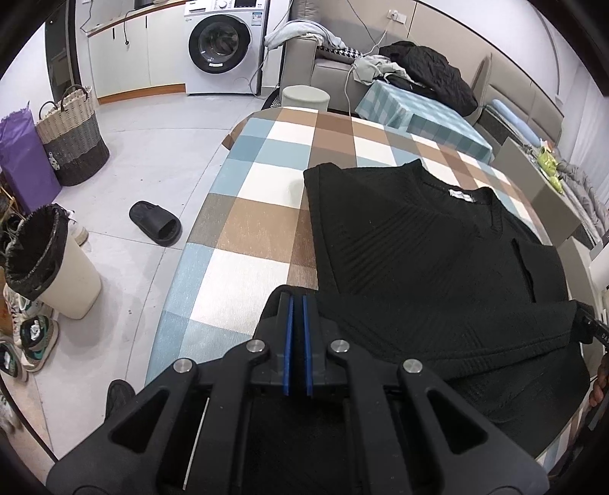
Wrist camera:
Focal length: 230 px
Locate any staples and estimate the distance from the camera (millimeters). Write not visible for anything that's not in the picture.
not visible
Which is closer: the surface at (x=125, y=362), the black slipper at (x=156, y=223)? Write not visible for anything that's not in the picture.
The surface at (x=125, y=362)
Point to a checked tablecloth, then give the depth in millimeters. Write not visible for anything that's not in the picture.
(x=247, y=236), 228 mm
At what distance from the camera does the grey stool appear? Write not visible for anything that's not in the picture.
About 1300 mm
